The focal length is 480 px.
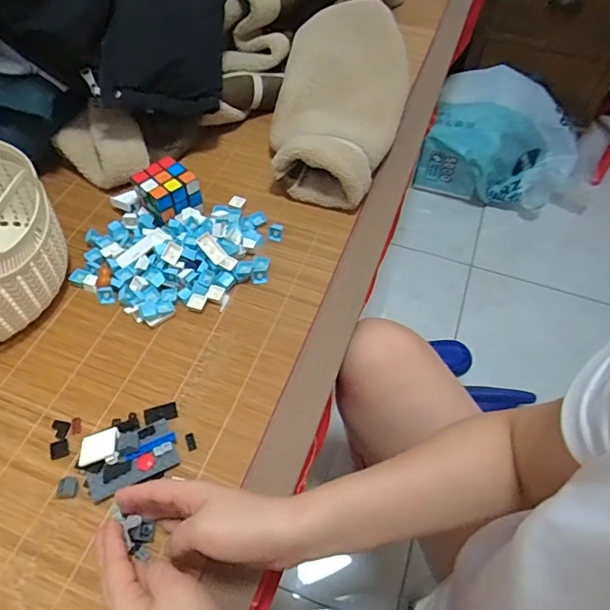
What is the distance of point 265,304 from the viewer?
1.824 feet

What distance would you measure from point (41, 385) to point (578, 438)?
486 mm

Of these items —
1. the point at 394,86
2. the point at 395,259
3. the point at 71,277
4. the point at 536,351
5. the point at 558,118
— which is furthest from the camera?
the point at 558,118

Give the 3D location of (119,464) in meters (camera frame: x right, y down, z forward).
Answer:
(-0.169, 0.146, 0.435)

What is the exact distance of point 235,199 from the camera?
0.641m

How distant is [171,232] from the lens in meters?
0.595

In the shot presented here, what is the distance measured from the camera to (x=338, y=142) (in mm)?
629

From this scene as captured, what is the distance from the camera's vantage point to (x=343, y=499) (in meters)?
0.361

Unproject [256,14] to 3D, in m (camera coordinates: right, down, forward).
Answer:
(-0.077, -0.456, 0.749)

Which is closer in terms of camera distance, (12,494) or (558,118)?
(12,494)

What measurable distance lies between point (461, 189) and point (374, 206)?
0.718 meters

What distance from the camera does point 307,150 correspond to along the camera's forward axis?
1.968 feet

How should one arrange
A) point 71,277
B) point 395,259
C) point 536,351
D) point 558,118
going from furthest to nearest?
point 558,118
point 395,259
point 536,351
point 71,277

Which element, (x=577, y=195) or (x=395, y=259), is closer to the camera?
(x=395, y=259)

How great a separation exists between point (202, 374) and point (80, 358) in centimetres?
13.4

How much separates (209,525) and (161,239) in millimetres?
355

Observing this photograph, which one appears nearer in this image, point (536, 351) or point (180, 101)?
point (180, 101)

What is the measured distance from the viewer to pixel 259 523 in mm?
341

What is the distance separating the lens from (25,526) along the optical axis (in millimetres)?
418

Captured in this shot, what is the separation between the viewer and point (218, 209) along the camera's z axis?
24.80 inches

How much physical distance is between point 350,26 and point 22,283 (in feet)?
1.971

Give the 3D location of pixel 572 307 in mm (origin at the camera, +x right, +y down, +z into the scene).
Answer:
(656, 6, 1171)

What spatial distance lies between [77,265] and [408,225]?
0.936m
